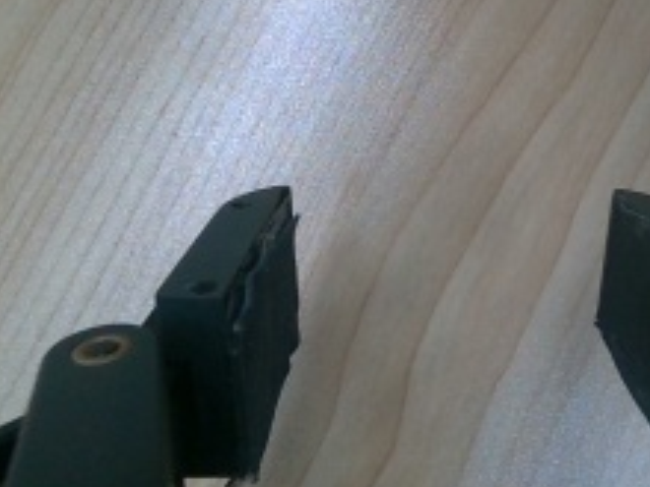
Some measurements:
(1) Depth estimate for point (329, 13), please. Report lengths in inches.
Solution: 5.3 inches
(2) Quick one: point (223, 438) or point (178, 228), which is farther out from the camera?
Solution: point (178, 228)
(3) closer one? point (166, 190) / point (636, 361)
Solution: point (636, 361)
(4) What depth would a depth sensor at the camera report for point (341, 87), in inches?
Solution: 5.3 inches
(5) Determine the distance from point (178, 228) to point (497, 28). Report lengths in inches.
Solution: 3.1 inches
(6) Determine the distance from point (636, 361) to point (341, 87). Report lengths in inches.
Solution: 3.2 inches
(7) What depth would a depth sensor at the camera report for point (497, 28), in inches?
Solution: 5.2 inches
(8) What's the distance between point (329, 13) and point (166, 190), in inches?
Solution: 2.0 inches
